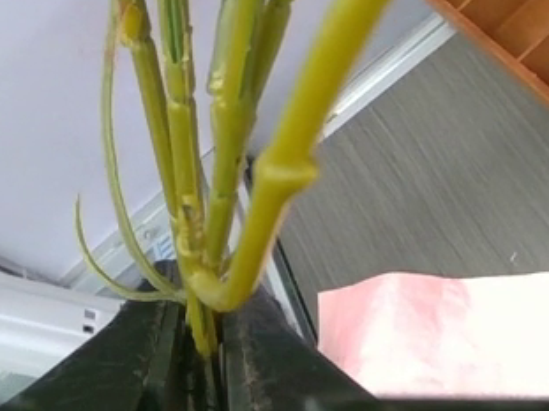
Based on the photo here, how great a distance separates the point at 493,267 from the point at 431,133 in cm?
14.3

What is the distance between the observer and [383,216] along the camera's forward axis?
0.658 metres

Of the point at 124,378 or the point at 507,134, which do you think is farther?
the point at 507,134

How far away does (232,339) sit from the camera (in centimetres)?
10.5

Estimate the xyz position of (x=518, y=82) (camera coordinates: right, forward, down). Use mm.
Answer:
(195, 630, -100)

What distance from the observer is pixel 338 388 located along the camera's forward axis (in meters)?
0.085

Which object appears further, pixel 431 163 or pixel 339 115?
pixel 339 115

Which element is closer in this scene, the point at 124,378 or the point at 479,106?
the point at 124,378

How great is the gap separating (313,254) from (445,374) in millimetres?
179

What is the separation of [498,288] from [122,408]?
1.693 feet

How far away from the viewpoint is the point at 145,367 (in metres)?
0.090

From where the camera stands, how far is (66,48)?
690 millimetres

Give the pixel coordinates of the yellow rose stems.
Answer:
(170,104)

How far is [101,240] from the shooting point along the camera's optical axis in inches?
34.72

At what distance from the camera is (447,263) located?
597 millimetres

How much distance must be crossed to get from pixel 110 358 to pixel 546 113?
1.855 ft

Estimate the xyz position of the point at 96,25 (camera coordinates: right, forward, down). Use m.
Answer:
(-0.163, 0.683, -0.164)

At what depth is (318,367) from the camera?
0.092 metres
